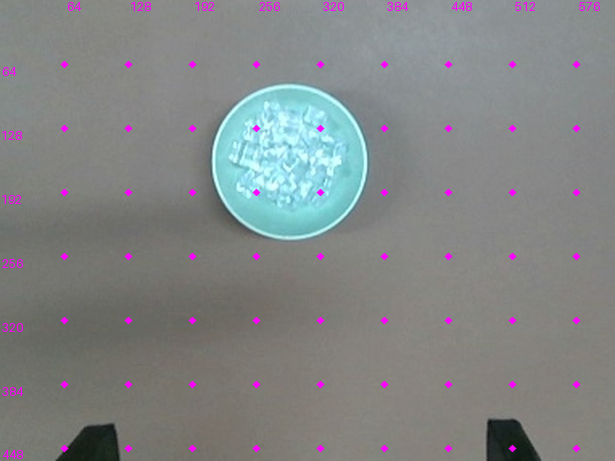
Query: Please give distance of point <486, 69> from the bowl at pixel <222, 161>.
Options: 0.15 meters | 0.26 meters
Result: 0.26 meters
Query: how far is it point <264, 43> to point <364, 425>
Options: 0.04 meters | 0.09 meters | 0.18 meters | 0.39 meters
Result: 0.39 meters
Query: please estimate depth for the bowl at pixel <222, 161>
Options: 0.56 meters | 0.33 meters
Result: 0.56 meters
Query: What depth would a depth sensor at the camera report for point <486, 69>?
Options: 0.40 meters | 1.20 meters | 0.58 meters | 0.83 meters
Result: 0.58 meters
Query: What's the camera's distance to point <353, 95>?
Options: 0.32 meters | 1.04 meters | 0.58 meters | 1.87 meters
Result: 0.58 meters
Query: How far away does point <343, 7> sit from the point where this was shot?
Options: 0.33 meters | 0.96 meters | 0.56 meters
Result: 0.56 meters
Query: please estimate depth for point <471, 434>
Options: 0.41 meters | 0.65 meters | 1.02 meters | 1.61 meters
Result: 0.65 meters
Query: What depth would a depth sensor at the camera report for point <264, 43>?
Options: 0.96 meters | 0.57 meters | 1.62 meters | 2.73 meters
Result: 0.57 meters
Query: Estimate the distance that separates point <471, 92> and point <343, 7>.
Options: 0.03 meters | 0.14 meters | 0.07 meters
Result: 0.14 meters
